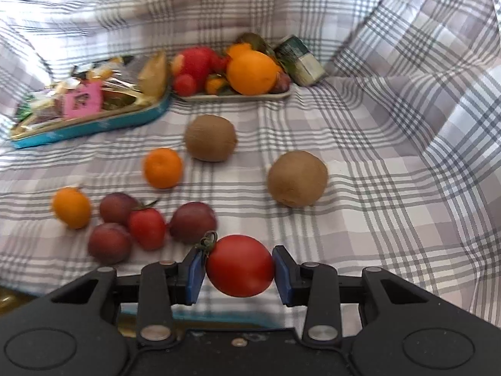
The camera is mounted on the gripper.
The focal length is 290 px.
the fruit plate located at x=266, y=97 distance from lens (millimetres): 411
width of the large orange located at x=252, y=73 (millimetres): 73
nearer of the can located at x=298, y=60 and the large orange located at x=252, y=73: large orange
